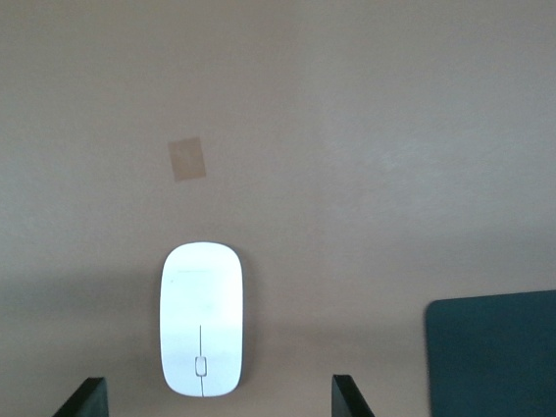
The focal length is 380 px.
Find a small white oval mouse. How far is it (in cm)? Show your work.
Pixel: (201, 277)
Opposite edges: (201, 241), (201, 395)
Size in the image = 395 - 241 = 154 px
True size ≈ 11.1 cm
Depth = focal length · true size / size in the image = 380 · 11.1 / 154 = 27.4 cm
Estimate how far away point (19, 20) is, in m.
0.275
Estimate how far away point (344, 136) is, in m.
0.280
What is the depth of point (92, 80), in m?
0.277
